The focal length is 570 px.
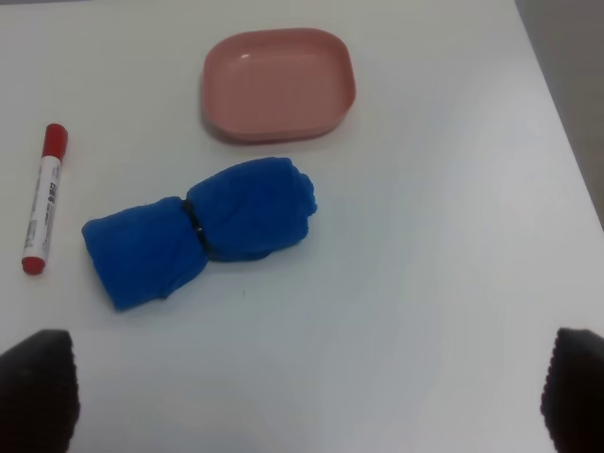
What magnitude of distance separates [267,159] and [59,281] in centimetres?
17.7

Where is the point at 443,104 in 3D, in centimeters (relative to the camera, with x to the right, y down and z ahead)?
(12.5, -11.0, 52.0)

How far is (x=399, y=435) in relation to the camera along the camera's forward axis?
0.354 metres

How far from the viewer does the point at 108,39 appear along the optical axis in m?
0.591

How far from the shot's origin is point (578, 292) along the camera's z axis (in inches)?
16.02

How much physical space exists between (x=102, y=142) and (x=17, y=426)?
44.5 cm

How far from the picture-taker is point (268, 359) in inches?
15.17

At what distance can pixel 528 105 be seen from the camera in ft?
1.693

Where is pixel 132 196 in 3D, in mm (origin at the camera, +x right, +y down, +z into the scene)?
(-140, -25, 470)

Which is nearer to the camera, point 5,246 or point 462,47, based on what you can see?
point 5,246

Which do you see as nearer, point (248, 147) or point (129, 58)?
point (248, 147)

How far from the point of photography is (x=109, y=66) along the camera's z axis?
566 millimetres

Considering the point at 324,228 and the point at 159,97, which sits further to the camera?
the point at 159,97

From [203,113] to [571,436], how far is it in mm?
460

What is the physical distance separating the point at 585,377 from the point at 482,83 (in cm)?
46.9

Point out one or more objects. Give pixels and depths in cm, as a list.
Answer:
- blue rolled cloth (204, 230): 40.0 cm

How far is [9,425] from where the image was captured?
0.093 m

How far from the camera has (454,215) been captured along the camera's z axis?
44.9 cm
